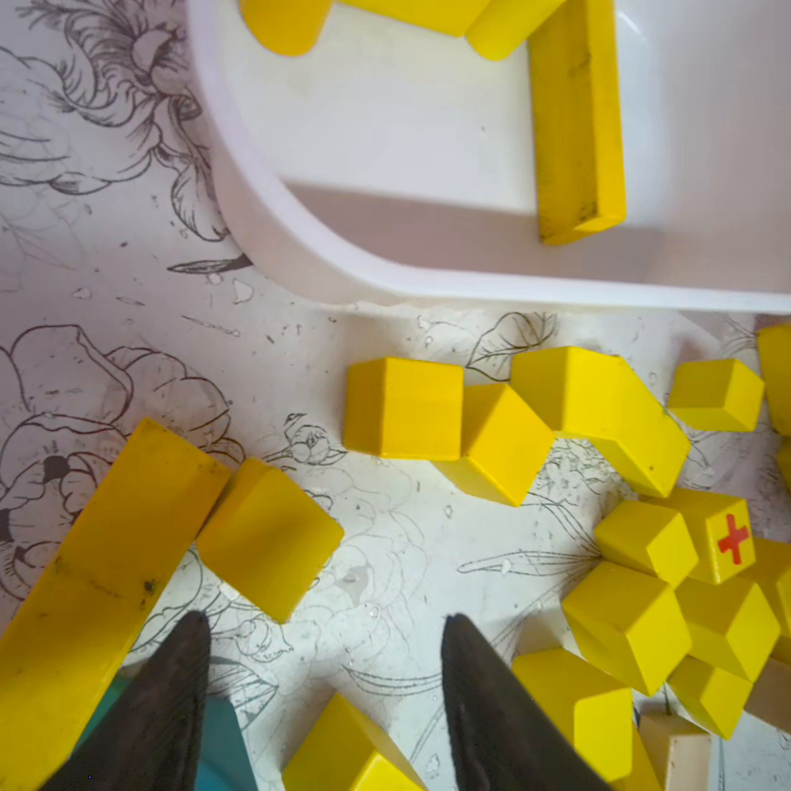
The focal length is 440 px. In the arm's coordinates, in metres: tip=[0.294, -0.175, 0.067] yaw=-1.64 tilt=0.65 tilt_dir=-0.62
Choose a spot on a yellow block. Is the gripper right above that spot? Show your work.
Yellow block: pixel (23, 712)
Going straight down, the gripper lands at: (289, 590)
Error right in the picture ≈ -0.064 m
Error up in the picture ≈ -0.026 m
Picture right, in the arm's axes = (cos(yaw), sin(yaw)) = (cos(-1.64), sin(-1.64)) = (-0.069, -0.998)
Picture up, in the arm's axes = (-sin(yaw), cos(yaw)) = (0.998, -0.069)
Move = error right · picture right + error up · picture up = -0.064 · (-0.069, -0.998) + (-0.026) · (0.998, -0.069) = (-0.022, 0.066) m
Target = tip + move = (0.294, -0.175) + (-0.022, 0.066) = (0.272, -0.109) m
Distance to move = √((-0.022)² + 0.066²) = 0.070 m
Lined up (within 0.02 m)? 0.070 ≥ 0.02, so no
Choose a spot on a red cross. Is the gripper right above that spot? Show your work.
Red cross: pixel (730, 545)
Going straight down, the gripper lands at: (289, 590)
Error right in the picture ≈ 0.197 m
Error up in the picture ≈ -0.006 m (measured in the arm's xy plane; from this camera angle, the point appears above the landing spot)
Picture right, in the arm's axes = (cos(yaw), sin(yaw)) = (cos(-1.64), sin(-1.64)) = (-0.069, -0.998)
Picture up, in the arm's axes = (-sin(yaw), cos(yaw)) = (0.998, -0.069)
Move = error right · picture right + error up · picture up = 0.197 · (-0.069, -0.998) + (-0.006) · (0.998, -0.069) = (-0.020, -0.196) m
Target = tip + move = (0.294, -0.175) + (-0.020, -0.196) = (0.274, -0.371) m
Distance to move = √((-0.020)² + (-0.196)²) = 0.197 m
Lined up (within 0.02 m)? 0.197 ≥ 0.02, so no
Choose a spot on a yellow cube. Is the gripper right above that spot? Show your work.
Yellow cube: pixel (506, 438)
Going straight down, the gripper lands at: (289, 590)
Error right in the picture ≈ 0.076 m
Error up in the picture ≈ 0.038 m
Picture right, in the arm's axes = (cos(yaw), sin(yaw)) = (cos(-1.64), sin(-1.64)) = (-0.069, -0.998)
Picture up, in the arm's axes = (-sin(yaw), cos(yaw)) = (0.998, -0.069)
Move = error right · picture right + error up · picture up = 0.076 · (-0.069, -0.998) + 0.038 · (0.998, -0.069) = (0.033, -0.078) m
Target = tip + move = (0.294, -0.175) + (0.033, -0.078) = (0.327, -0.253) m
Distance to move = √(0.033² + (-0.078)²) = 0.085 m
Lined up (within 0.02 m)? 0.085 ≥ 0.02, so no
